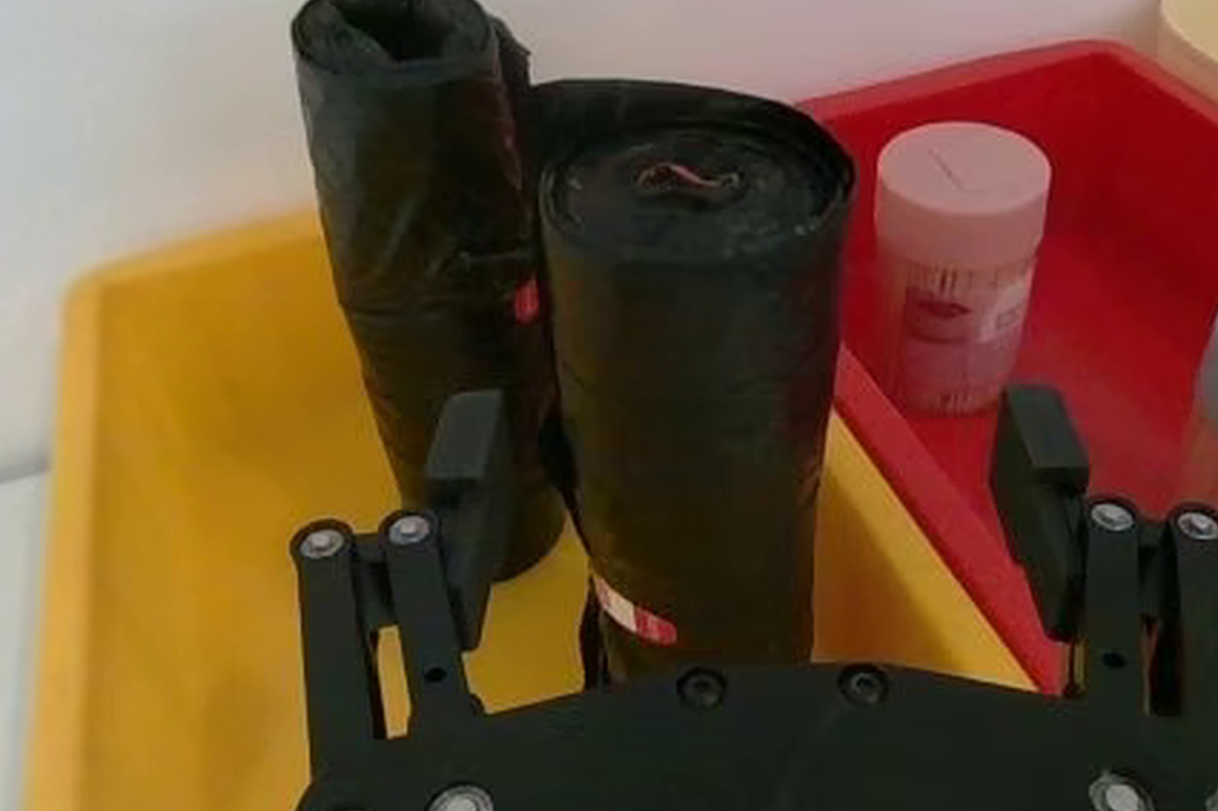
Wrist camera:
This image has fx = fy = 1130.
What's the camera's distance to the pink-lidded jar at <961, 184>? 13.3 inches
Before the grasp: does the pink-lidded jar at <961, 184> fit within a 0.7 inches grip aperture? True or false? false
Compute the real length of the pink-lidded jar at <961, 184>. 3.7 inches
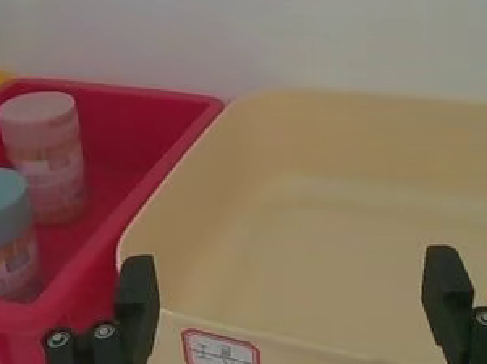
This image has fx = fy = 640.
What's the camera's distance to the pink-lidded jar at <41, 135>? 15.6 inches
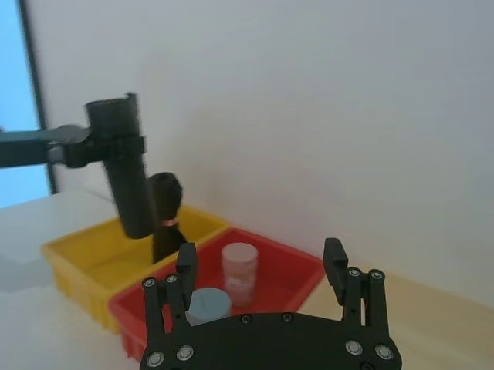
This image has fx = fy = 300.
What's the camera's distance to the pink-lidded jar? 16.3 inches
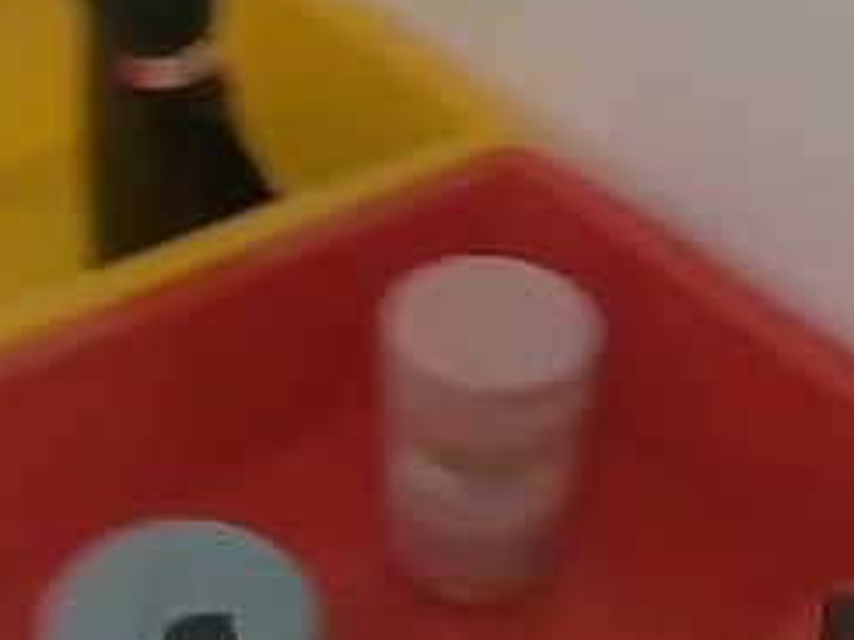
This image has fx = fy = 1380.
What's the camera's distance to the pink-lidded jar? 12.4 inches
